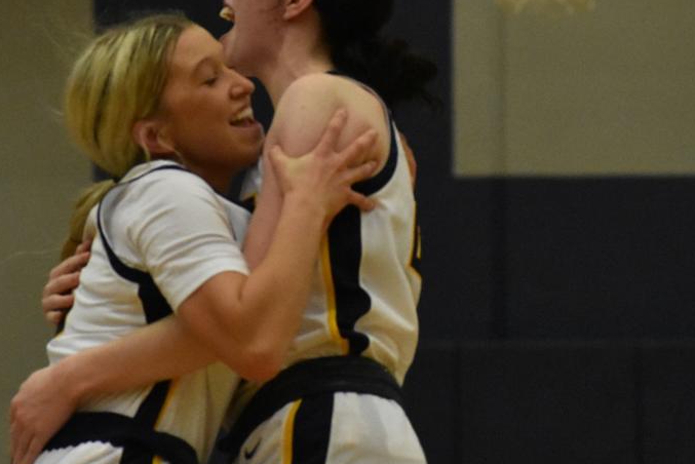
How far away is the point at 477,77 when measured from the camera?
10.6 meters

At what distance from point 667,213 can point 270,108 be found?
4.29 ft

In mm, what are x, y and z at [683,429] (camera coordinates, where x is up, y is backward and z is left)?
(-603, -10208, -1024)

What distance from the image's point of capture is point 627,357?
10.2 metres

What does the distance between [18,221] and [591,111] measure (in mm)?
1906

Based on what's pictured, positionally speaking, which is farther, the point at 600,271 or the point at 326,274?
the point at 600,271

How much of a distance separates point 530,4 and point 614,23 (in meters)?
0.27

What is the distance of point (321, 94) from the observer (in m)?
4.99

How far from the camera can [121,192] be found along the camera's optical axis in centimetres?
493

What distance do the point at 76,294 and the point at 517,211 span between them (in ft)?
18.6

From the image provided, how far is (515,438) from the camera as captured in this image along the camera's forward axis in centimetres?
1025

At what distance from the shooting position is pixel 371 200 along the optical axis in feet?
16.3

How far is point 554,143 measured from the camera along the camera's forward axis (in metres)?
10.6

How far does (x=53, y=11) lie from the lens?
10.9 meters

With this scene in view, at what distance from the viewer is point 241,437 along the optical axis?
5.01 metres

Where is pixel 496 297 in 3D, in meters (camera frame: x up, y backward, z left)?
(-0.21, -10.62, -0.47)

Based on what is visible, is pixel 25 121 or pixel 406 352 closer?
pixel 406 352

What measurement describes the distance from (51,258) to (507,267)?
5.26ft

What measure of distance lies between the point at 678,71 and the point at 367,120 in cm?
573

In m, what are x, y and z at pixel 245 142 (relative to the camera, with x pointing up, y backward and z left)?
(0.14, -5.36, 0.16)

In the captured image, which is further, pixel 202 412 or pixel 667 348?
pixel 667 348
